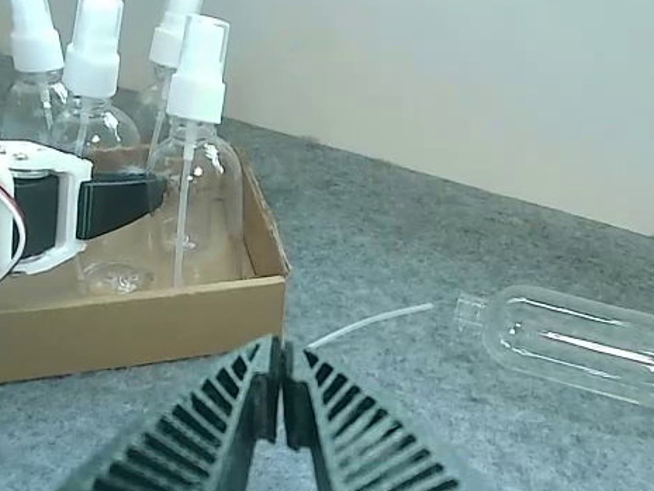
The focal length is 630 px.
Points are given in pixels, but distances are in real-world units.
* **measured distance the spot at x=190, y=40 to the spot at x=373, y=367:** 6.6 inches
* **shallower of the spot at x=599, y=86 and the spot at x=208, y=68:** the spot at x=208, y=68
* **the spot at x=190, y=40 depth from viewpoint:** 10.2 inches
* **the spot at x=373, y=367 depth from viewpoint:** 11.9 inches
* **Distance (the spot at x=208, y=68, the spot at x=622, y=3):** 10.3 inches
